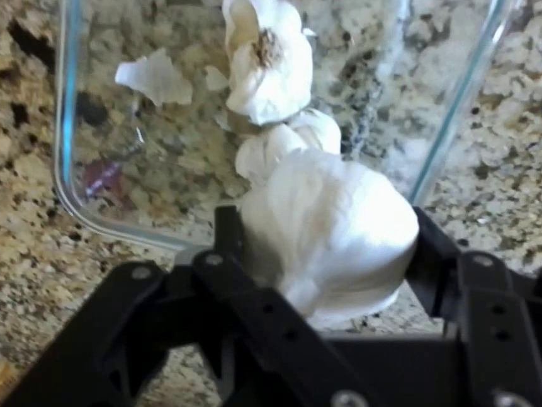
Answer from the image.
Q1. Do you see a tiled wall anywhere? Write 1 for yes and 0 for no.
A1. 0

Q2. At which pixel can you see a white garlic bulb, and how far away, in metres? If it isn't there, say 'N/A'.
A2. [334, 256], 0.135 m

